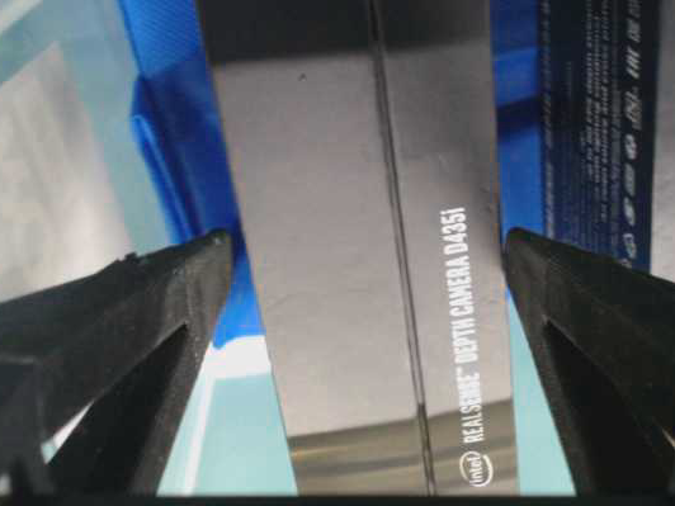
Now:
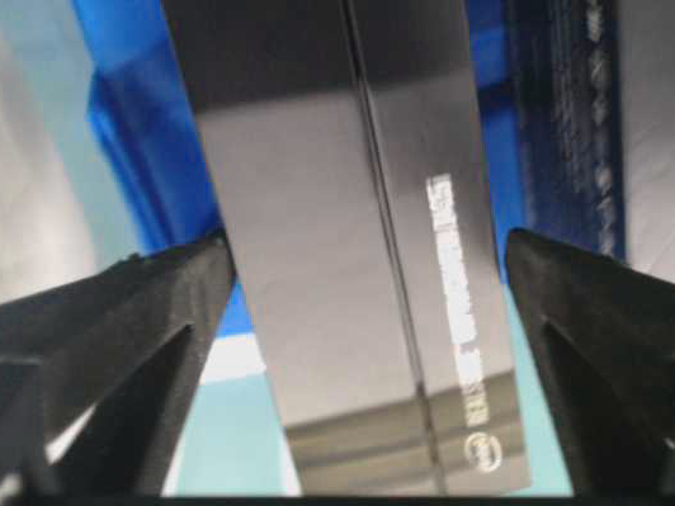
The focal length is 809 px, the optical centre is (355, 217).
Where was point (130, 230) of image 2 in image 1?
[163, 230]
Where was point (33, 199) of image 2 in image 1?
[84, 205]
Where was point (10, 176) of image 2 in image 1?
[65, 184]
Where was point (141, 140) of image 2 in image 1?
[176, 144]
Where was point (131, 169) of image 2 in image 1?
[167, 172]
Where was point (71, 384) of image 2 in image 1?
on the gripper
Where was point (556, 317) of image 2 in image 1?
on the gripper
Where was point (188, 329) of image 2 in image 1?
on the gripper
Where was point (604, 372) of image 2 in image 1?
on the gripper
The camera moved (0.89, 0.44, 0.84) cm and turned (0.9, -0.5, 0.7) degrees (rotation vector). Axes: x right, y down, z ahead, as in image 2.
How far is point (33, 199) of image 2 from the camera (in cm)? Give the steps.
Match in image 1: (84, 205)
Lens distortion: small
Without the rotation = (84, 205) rotated by (-0.9, 0.5, -0.7) degrees = (92, 221)
Parallax in x = 92 - 33 = 59 px
Pixels from centre = 92 - 355 = -263 px
Depth = (focal length * move right - pixels from centre * move ahead) / parallax = (809 * 0.89 - (-263) * 0.84) / 59 = (720.01 - (-220.92)) / 59 = 940.93 / 59 = 15.9 cm
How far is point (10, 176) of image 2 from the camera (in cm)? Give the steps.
Match in image 1: (65, 184)
Lens distortion: small
Without the rotation = (65, 184) rotated by (-0.9, 0.5, -0.7) degrees = (73, 200)
Parallax in x = 73 - 10 = 63 px
Pixels from centre = 73 - 355 = -282 px
Depth = (focal length * move right - pixels from centre * move ahead) / parallax = (809 * 0.89 - (-282) * 0.84) / 63 = (720.01 - (-236.88)) / 63 = 956.89 / 63 = 15.2 cm
